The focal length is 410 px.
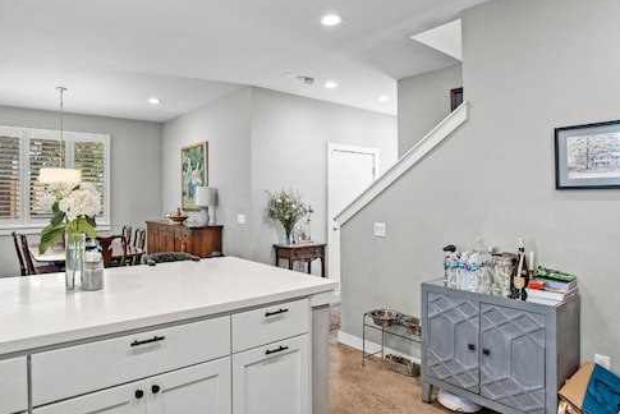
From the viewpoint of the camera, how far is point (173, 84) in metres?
4.81

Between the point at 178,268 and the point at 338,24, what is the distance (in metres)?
2.26

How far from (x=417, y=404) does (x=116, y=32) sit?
11.9ft

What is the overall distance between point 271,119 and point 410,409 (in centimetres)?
359

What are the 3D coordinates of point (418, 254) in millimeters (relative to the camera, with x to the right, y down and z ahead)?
(877, 389, 3438)

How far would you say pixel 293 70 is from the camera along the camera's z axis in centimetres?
437

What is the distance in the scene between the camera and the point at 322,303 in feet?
7.02

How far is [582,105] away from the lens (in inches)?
101

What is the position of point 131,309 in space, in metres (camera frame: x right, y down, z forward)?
(-0.70, 0.40, 1.57)

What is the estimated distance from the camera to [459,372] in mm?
2706

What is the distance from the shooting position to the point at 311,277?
223 centimetres

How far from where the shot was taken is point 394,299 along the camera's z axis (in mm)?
3615

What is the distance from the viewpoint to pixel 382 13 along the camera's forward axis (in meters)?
3.10

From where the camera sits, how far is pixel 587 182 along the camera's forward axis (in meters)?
2.55

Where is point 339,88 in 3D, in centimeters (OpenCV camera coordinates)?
(35, -148, 512)

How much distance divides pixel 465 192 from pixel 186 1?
2.44 meters

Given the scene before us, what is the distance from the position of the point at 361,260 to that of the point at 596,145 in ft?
6.60

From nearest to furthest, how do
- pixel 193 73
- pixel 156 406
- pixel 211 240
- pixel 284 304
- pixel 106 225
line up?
pixel 156 406 < pixel 284 304 < pixel 193 73 < pixel 211 240 < pixel 106 225

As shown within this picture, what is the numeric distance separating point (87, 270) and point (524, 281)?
2.44m

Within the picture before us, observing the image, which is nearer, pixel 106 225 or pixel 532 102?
pixel 532 102

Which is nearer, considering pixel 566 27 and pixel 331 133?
pixel 566 27

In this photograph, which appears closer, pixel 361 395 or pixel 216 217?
pixel 361 395

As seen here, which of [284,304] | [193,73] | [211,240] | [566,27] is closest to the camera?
[284,304]
